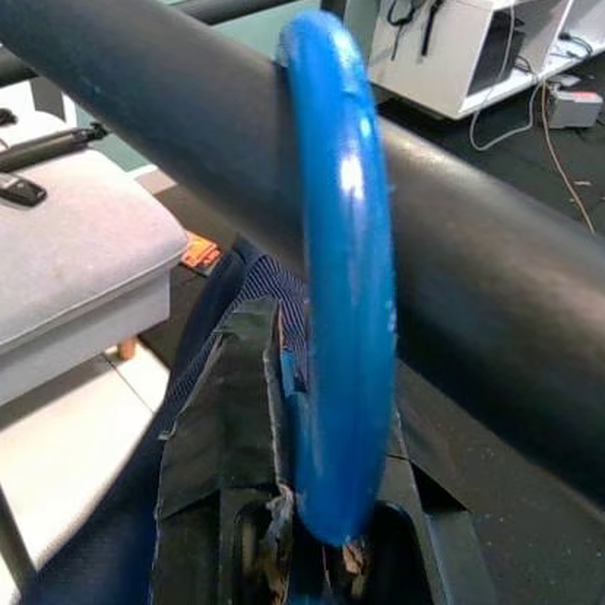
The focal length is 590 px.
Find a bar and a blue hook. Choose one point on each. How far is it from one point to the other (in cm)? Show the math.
Bar: at (553, 333), depth ≈ 6.4 cm
Blue hook: at (342, 411), depth ≈ 5.9 cm
Offset across the image ≈ 2.5 cm
Depth offset = 6.4 - 5.9 = 0.5 cm
Total distance = √(offset across the image² + depth offset²) = √(2.5² + 0.5²) = 2.5 cm
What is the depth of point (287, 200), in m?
0.079
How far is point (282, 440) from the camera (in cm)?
7.0
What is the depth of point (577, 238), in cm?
6.9
